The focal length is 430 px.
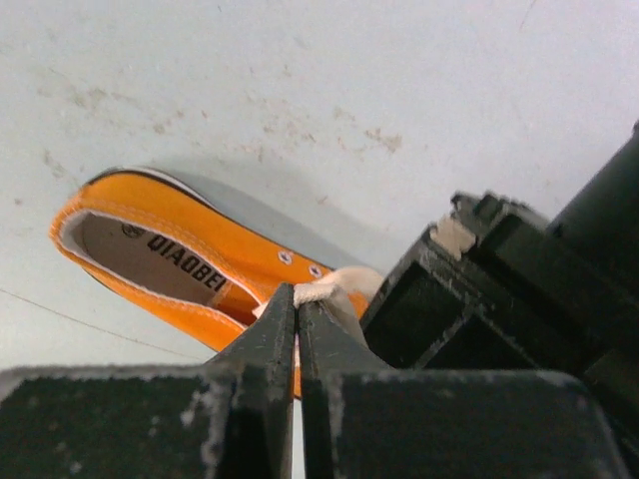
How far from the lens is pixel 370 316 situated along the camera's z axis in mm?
140

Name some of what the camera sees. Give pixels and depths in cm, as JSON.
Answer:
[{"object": "eyelets", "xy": [282, 256], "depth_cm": 22.1}]

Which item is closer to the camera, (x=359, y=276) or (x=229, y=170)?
(x=359, y=276)

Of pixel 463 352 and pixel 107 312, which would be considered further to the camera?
pixel 107 312

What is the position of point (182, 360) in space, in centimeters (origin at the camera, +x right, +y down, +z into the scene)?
(-8.4, 7.4, 25.9)

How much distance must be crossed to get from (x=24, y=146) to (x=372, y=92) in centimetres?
19.3

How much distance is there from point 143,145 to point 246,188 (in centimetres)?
6.0

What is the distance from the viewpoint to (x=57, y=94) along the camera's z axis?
0.687 feet

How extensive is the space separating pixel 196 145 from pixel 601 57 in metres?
0.28

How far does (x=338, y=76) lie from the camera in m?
0.25

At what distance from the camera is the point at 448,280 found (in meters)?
0.12

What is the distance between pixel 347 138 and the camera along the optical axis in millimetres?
261

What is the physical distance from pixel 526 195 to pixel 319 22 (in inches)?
7.26

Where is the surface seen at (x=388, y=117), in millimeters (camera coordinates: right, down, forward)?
(42, -75, 266)

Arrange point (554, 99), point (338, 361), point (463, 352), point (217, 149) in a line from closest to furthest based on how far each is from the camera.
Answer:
point (338, 361) < point (463, 352) < point (217, 149) < point (554, 99)

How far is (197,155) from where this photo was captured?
0.24 meters

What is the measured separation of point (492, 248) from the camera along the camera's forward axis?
0.10 metres

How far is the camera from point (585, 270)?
95mm
